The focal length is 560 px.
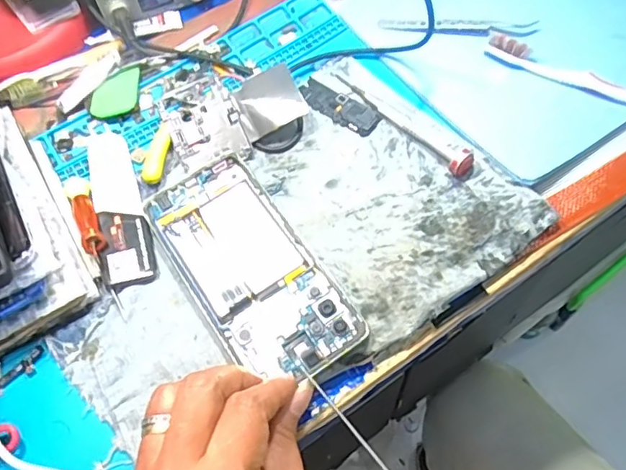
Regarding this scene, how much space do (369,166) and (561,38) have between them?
19.1 centimetres

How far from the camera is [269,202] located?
1.211ft

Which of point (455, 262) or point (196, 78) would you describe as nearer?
point (455, 262)

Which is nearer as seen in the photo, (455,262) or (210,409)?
(210,409)

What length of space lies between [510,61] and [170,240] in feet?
0.894

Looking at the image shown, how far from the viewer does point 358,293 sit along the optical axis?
1.111 feet

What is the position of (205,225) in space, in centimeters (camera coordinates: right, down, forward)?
(-6.8, -0.6, 35.8)

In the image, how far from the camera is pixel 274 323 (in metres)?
0.327

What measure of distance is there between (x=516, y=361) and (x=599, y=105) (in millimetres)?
1335

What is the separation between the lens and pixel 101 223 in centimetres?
36.9

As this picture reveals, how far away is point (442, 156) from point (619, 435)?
1.447 m

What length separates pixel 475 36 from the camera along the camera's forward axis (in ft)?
1.360

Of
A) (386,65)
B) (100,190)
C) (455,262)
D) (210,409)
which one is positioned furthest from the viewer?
(386,65)

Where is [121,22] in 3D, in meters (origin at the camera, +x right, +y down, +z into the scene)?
(-0.148, -0.164, 0.436)

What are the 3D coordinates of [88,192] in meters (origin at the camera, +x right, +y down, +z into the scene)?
(-0.150, -0.028, 0.378)

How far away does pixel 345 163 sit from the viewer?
38.6 cm

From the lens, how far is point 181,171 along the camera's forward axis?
0.389m

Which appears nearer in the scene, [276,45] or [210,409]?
[210,409]

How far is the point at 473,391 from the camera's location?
0.578 meters

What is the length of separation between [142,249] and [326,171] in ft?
0.431

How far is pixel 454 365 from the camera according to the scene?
55.4cm

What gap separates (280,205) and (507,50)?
0.659 ft

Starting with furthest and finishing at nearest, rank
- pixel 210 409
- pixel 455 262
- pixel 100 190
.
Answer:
1. pixel 100 190
2. pixel 455 262
3. pixel 210 409
